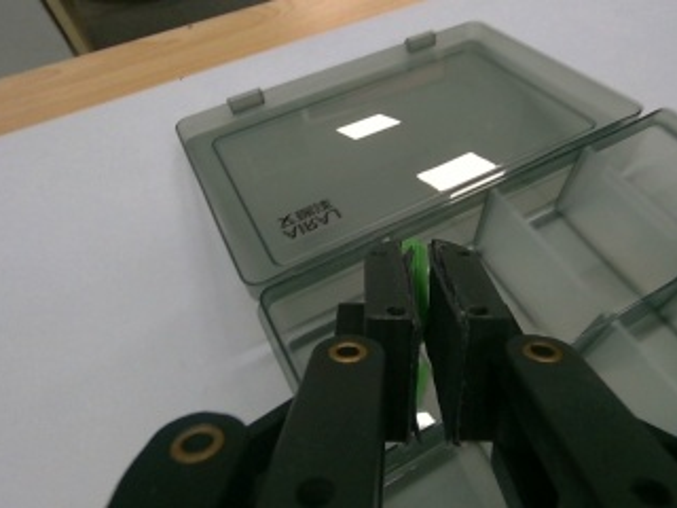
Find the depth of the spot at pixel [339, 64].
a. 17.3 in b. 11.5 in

b

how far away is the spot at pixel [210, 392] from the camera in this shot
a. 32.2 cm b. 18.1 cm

b

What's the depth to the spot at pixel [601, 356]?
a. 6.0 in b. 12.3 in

a

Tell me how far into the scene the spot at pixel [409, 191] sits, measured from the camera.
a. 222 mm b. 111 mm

a

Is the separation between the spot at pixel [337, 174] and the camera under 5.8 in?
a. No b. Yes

a

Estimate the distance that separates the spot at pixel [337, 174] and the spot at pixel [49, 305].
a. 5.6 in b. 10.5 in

a

